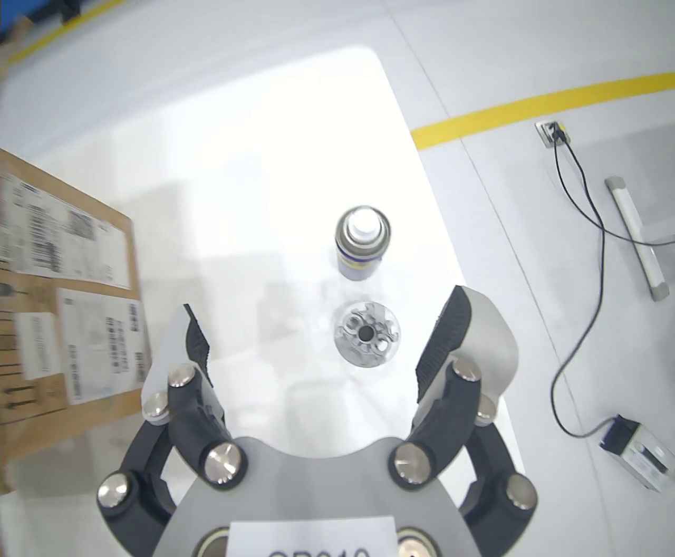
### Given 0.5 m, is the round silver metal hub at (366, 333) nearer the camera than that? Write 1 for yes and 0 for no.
1

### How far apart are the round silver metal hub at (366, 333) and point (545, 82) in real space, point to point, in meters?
about 1.46 m

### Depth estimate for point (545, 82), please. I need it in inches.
about 38 in

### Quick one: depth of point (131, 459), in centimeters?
about 7 cm

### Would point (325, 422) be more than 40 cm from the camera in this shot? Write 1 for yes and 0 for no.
0

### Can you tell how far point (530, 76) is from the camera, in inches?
about 38 in

